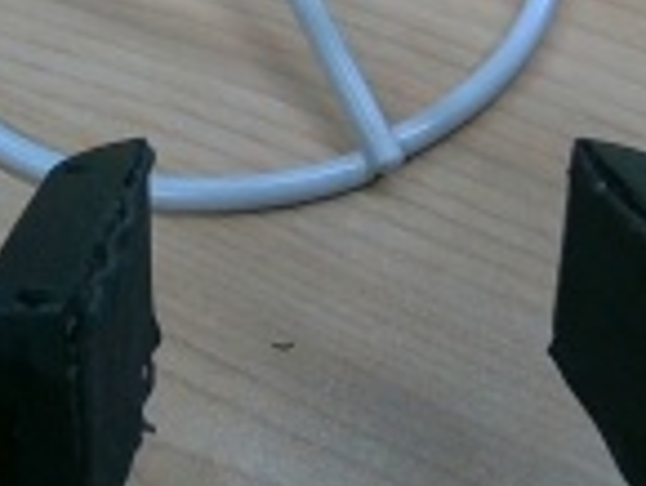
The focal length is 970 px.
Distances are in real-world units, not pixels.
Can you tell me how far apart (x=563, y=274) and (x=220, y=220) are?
67 millimetres

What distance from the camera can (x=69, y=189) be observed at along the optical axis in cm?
8.8

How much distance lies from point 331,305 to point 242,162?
3.0 cm

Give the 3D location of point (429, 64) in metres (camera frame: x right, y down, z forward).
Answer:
(0.019, -0.033, 0.175)

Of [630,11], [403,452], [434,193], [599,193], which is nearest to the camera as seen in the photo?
[599,193]

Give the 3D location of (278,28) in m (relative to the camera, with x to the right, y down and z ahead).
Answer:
(-0.008, -0.040, 0.179)

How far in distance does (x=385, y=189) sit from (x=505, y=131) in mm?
24

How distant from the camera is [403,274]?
154 mm

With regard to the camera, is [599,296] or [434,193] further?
[434,193]

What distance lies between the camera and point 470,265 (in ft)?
0.508

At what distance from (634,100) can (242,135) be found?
2.73 inches

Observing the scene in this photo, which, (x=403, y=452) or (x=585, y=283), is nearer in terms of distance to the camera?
(x=585, y=283)

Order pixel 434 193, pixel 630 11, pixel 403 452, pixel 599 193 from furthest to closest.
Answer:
1. pixel 630 11
2. pixel 434 193
3. pixel 403 452
4. pixel 599 193

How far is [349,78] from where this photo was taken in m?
0.158

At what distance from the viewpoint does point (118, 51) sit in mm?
175

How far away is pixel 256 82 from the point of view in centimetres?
17.2

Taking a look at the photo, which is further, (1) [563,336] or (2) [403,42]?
(2) [403,42]

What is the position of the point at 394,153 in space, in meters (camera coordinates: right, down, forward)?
(0.011, -0.015, 0.157)

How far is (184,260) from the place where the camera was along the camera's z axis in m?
0.154

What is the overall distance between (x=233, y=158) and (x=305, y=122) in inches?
0.56

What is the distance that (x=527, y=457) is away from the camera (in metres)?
0.140

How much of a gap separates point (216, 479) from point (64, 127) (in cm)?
6.7

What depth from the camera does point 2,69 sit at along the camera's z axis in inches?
6.80
